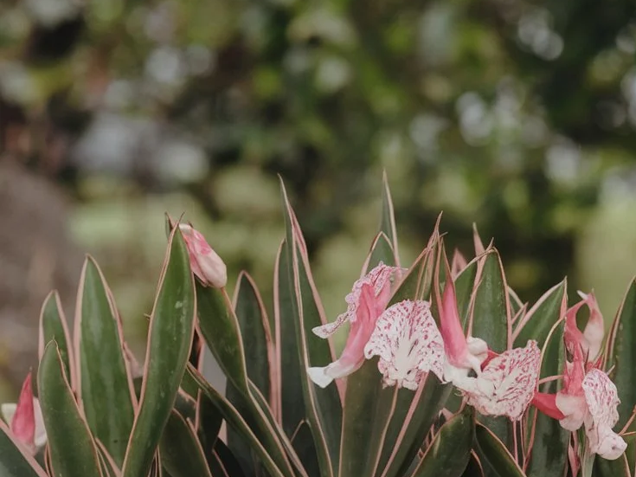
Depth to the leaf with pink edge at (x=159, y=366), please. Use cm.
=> Looks like 58.7 centimetres.
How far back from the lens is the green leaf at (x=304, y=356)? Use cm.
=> 62.9 centimetres from the camera.
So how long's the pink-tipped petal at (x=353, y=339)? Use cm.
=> 3.4 centimetres.
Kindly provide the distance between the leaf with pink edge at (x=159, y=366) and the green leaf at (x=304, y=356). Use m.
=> It comes to 0.061 metres.
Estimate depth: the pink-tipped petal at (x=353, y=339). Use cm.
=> Somewhere near 57.2 centimetres.
